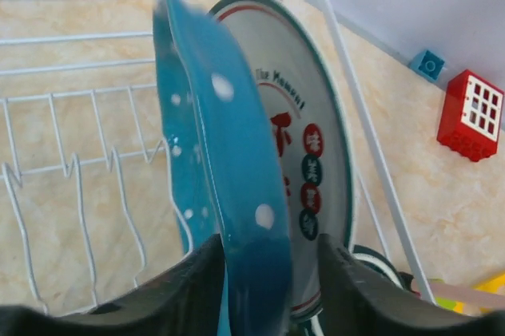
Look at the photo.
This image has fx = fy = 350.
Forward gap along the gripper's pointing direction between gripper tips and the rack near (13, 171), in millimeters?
112 mm

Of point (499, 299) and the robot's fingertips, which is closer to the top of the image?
the robot's fingertips

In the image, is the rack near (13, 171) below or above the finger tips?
above

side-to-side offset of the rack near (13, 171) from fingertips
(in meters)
left by 0.211 m

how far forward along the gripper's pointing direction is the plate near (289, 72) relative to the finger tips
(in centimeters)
7.7 cm

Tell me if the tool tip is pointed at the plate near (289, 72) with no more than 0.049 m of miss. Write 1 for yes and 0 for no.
1

